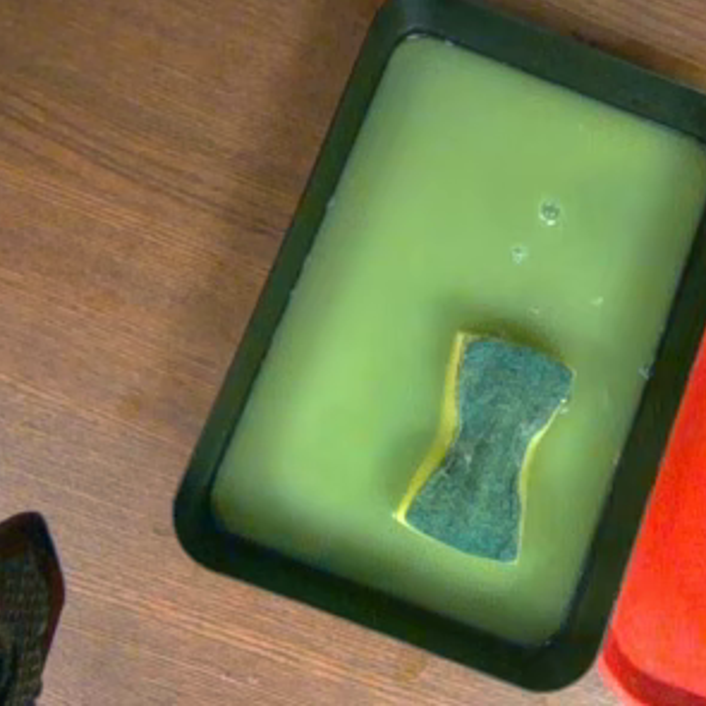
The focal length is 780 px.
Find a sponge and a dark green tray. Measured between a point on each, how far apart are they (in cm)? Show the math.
Sponge: pixel (506, 381), depth ≈ 35.2 cm
Dark green tray: pixel (422, 13), depth ≈ 36.6 cm
Gap across the image ≈ 17.6 cm
Depth gap = 36.6 − 35.2 = 1.4 cm
Straight-line distance = √(gap across the image² + depth gap²) = √(17.6² + 1.4²) = 17.7 cm
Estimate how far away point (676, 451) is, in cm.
37.0
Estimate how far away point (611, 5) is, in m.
0.401
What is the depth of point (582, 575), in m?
0.353
